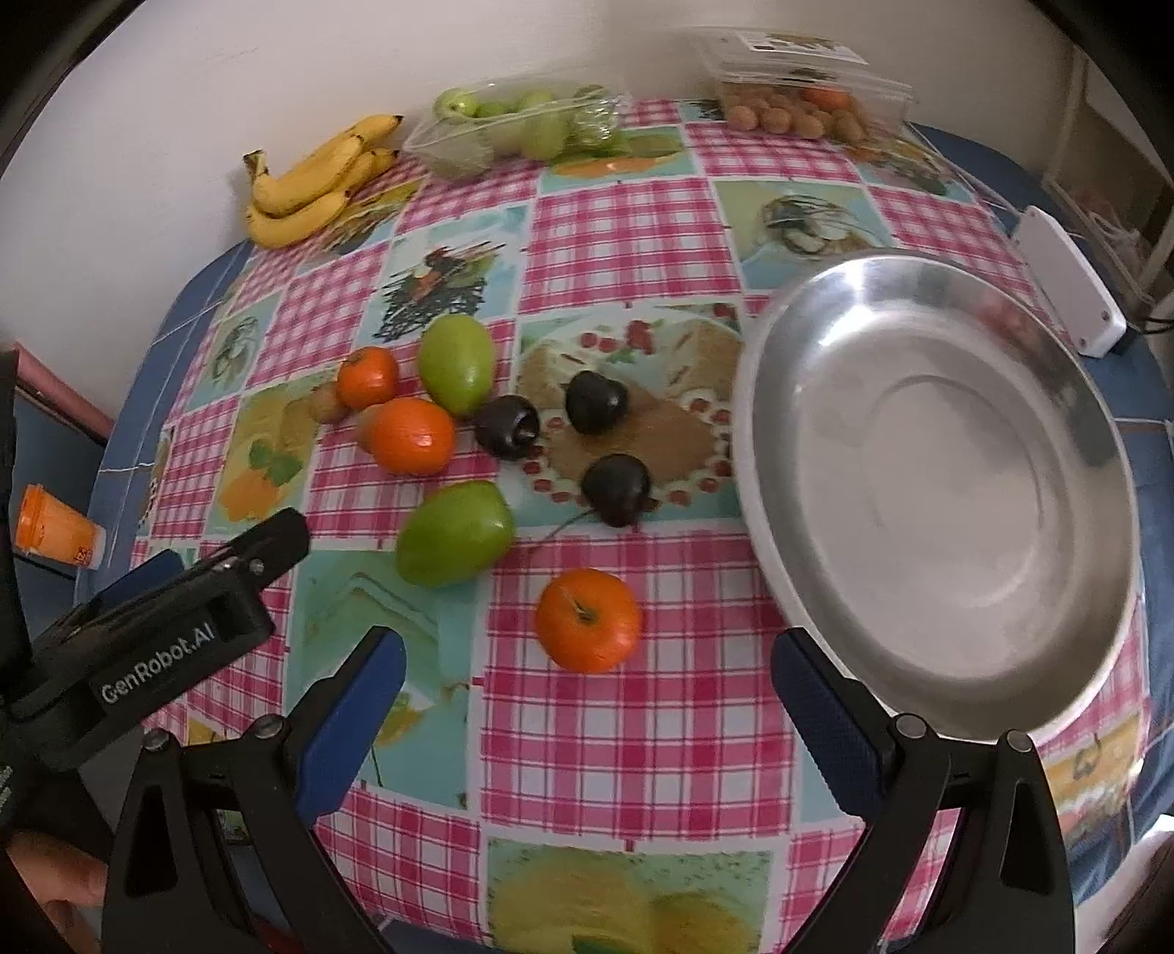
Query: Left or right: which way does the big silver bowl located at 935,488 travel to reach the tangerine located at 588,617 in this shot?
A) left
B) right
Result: A
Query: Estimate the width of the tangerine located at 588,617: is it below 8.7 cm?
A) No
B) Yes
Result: B
